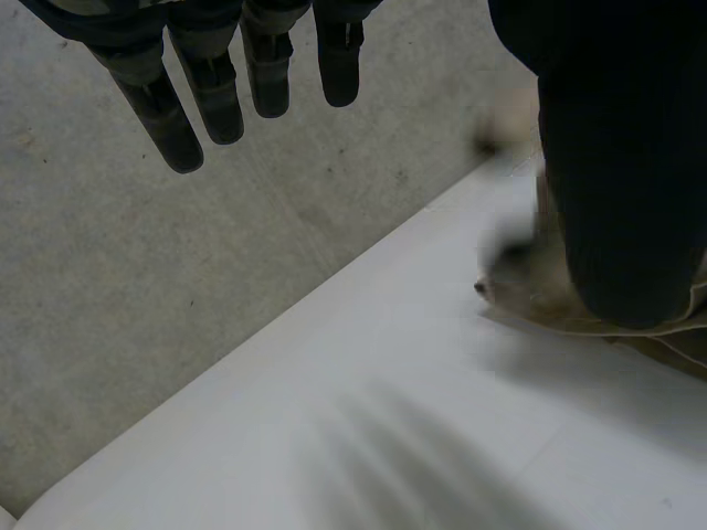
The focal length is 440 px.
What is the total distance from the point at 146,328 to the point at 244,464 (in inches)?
13.96

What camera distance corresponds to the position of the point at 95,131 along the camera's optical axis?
0.605 m

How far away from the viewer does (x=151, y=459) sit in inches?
19.82

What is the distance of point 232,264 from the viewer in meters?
0.691

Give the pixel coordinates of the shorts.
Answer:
[529,289]

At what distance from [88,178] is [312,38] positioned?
16.11 inches

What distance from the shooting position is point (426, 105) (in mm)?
801

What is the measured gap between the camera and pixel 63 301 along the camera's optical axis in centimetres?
60.7

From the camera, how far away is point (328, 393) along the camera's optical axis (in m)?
0.411

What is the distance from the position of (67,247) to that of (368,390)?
49.0cm

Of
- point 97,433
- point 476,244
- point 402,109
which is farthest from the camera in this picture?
point 402,109

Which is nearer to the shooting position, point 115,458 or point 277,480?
point 277,480

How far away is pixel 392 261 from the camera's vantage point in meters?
0.641

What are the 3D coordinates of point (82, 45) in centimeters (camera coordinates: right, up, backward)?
(-37.5, 30.7, -59.1)

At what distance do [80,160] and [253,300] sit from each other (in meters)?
0.318

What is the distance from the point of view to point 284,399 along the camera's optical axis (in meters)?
0.451

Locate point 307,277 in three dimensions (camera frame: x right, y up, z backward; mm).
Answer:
(-80, -15, -740)

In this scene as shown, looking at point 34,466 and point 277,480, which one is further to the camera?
point 34,466
